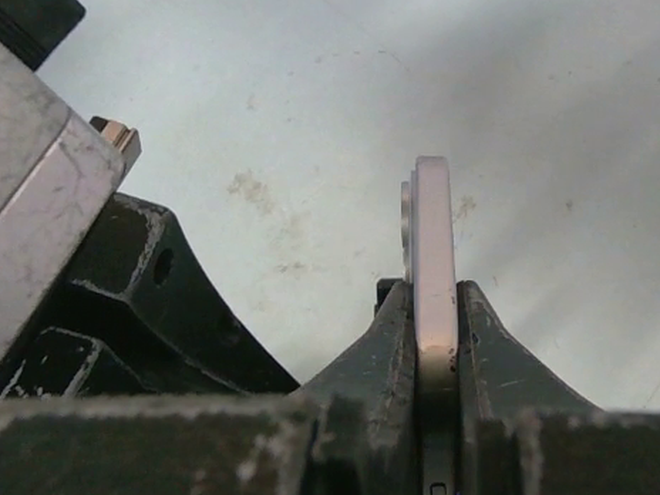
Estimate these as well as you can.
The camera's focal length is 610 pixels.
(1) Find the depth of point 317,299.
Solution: 39.4 centimeters
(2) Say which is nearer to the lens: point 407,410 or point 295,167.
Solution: point 407,410
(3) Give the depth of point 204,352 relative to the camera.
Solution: 14.9 centimeters
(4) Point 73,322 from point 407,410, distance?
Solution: 7.7 centimeters
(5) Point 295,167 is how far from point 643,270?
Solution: 24.6 centimeters
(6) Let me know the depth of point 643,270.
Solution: 38.1 centimeters
